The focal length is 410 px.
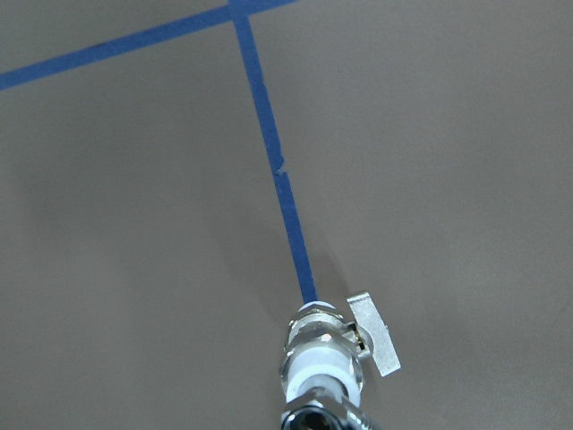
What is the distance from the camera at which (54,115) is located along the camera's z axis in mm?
276

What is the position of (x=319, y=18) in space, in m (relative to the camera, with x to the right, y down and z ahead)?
(0.020, -0.121, 0.257)

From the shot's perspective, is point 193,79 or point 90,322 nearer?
point 193,79

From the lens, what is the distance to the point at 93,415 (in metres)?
0.296

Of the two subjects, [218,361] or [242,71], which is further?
[218,361]

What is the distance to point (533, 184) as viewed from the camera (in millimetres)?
258

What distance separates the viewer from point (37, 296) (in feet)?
0.952

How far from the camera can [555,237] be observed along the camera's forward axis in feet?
0.854

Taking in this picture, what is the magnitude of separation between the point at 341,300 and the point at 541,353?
13.4 cm

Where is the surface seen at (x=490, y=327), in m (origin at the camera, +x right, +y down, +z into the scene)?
(0.133, 0.074, 0.269)

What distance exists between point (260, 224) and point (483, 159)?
0.146m

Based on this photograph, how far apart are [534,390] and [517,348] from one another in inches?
1.22

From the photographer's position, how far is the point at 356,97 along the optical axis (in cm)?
26.0

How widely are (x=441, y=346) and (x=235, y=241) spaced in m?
0.153

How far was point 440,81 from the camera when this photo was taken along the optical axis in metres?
0.256

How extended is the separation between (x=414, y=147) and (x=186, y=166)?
147 millimetres

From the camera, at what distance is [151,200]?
277 mm

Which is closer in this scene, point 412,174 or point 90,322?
point 412,174

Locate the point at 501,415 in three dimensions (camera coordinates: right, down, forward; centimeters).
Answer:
(14.3, 13.4, 27.4)

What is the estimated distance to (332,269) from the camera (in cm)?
27.2

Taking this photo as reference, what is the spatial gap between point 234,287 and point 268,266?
0.027 m
